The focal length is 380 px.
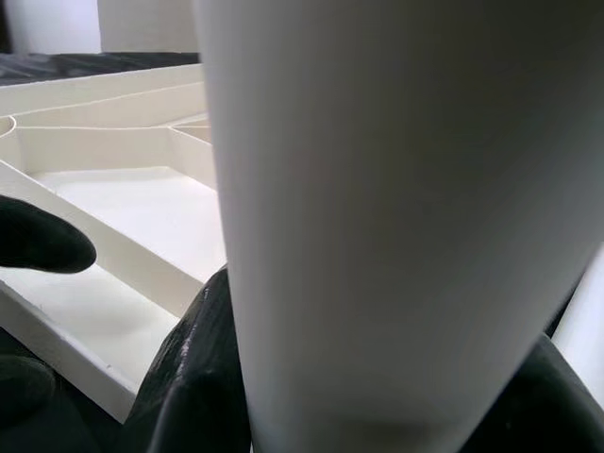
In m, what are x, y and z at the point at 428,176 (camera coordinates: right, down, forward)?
(0.015, -0.005, 0.045)

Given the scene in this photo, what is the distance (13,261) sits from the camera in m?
0.14

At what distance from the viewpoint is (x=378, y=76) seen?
0.04m

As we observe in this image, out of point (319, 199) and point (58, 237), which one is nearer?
point (319, 199)

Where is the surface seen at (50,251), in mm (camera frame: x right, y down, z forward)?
(-93, 11, 140)

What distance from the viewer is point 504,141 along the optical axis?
4.3 centimetres

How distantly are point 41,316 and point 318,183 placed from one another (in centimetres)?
14.2

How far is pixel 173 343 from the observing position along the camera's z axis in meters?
0.06

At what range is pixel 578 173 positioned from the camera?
0.151 ft

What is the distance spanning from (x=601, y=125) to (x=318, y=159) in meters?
0.03

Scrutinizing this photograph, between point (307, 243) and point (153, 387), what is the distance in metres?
0.03

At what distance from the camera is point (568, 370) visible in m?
0.06

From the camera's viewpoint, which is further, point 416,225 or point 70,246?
point 70,246

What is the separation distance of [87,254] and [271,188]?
126 mm

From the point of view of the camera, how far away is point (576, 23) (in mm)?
38

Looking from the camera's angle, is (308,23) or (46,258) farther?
(46,258)

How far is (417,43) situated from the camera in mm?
39

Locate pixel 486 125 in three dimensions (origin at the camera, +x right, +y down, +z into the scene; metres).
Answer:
(0.021, -0.011, 0.042)

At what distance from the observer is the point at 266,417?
0.06 m
